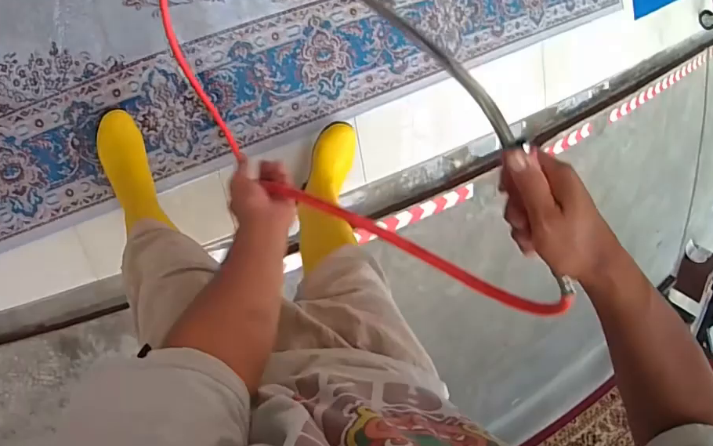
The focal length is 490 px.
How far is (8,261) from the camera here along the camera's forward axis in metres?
1.002

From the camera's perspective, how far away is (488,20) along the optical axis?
4.579 feet

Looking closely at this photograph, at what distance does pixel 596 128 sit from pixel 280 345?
174.7cm

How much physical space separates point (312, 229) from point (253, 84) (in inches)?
15.04

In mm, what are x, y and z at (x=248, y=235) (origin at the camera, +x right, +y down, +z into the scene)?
(-121, 15, 540)

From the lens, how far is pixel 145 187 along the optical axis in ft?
3.174

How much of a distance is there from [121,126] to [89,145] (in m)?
0.142

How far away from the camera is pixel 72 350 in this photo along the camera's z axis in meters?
1.147

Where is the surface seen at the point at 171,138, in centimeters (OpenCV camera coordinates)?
(-43.8, -19.8, 107.7)

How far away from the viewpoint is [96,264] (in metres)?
1.120

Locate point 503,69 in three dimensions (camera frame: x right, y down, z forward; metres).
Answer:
(0.512, -0.489, 1.525)

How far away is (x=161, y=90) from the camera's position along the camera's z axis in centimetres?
101.8

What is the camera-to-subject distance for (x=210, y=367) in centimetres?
35.5

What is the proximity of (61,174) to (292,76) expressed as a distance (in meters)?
0.620

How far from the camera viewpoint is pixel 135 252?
0.732m

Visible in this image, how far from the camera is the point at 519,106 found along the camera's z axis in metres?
1.609
